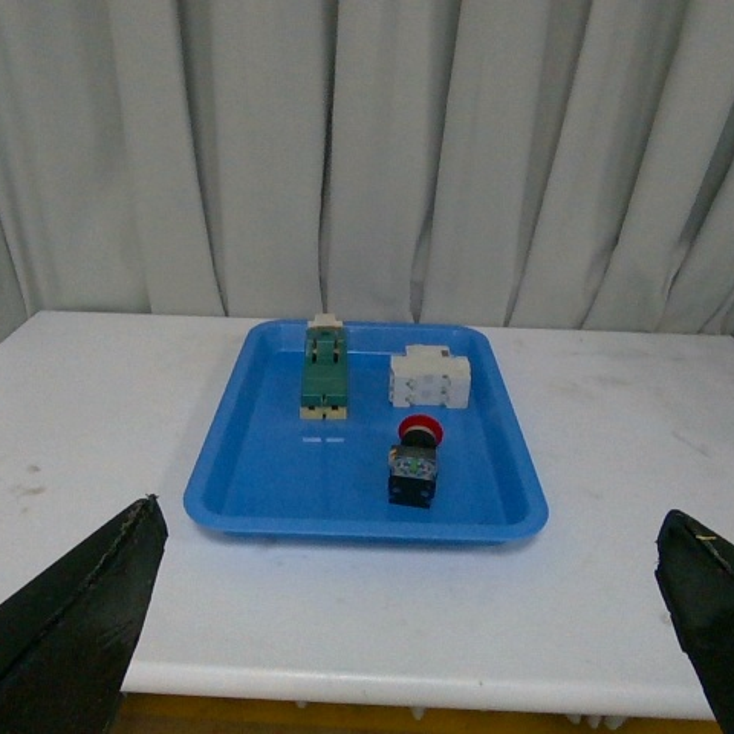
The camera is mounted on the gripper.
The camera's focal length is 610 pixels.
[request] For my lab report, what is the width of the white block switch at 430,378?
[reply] about 7.5 cm
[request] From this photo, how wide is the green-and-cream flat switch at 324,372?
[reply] about 4.3 cm
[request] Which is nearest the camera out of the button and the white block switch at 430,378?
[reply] the button
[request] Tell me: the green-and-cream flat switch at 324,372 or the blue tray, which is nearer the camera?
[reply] the blue tray
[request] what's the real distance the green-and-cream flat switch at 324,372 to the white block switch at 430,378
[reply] about 10.1 cm
